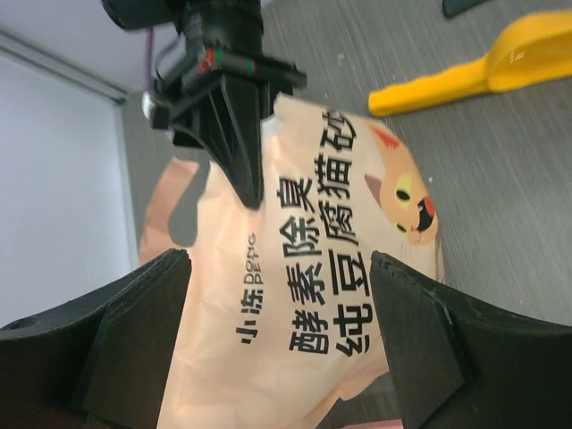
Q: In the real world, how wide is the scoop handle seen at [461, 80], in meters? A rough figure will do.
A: 0.03 meters
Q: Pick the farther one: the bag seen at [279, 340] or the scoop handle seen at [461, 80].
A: the scoop handle
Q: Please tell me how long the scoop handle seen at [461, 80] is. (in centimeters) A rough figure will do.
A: 11 centimeters
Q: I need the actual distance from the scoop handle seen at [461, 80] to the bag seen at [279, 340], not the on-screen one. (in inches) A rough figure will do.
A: 11 inches
